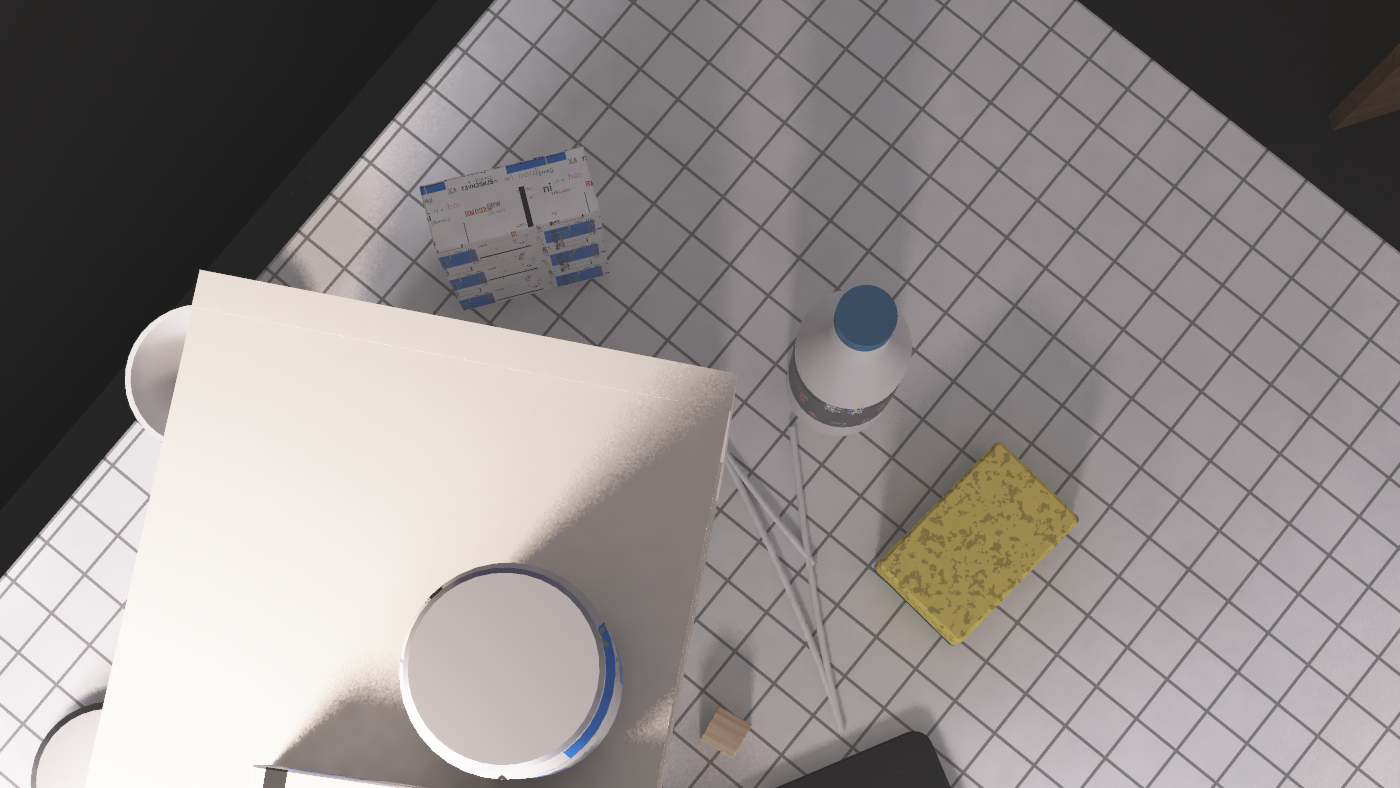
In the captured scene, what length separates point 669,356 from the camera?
59.12 inches

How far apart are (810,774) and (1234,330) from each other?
35.0cm

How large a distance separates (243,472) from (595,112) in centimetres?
48.7

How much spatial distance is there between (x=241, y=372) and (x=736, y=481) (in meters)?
0.446

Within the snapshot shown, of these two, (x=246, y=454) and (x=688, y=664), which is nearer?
(x=246, y=454)

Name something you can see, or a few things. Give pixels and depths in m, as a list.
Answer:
- box (517, 228): 1.334 m

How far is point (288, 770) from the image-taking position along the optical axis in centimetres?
103.1

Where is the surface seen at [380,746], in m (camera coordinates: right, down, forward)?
(-0.131, 0.144, 1.079)

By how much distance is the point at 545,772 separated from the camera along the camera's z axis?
3.156ft

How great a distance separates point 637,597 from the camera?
3.571 feet

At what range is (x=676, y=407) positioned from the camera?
1099mm

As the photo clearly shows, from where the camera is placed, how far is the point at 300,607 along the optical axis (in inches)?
42.79

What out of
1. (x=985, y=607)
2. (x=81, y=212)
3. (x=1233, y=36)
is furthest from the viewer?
(x=1233, y=36)

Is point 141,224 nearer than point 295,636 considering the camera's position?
No

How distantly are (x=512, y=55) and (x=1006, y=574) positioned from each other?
1.352ft

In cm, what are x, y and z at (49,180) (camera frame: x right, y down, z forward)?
(-45.1, -14.8, 182.9)

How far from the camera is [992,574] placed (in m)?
1.450

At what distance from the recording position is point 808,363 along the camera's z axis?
1352mm
